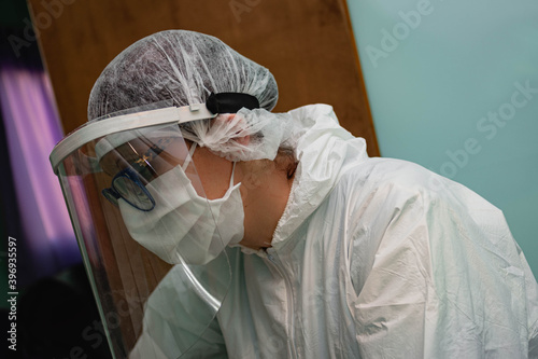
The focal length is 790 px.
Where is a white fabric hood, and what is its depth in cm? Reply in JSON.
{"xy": [315, 163], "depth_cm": 84.6}
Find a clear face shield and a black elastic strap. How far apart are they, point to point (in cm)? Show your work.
Clear face shield: at (147, 230), depth ≈ 78.2 cm
Black elastic strap: at (230, 102), depth ≈ 80.4 cm
Offset across the image ≈ 15.0 cm
Depth offset = 80.4 - 78.2 = 2.2 cm
Straight-line distance = sqrt(offset across the image^2 + depth offset^2) = sqrt(15.0^2 + 2.2^2) = 15.2 cm
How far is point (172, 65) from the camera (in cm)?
79.1
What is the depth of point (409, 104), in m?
1.013
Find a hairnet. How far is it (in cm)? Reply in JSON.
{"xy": [194, 84], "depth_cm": 79.2}
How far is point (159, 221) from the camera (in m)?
0.784
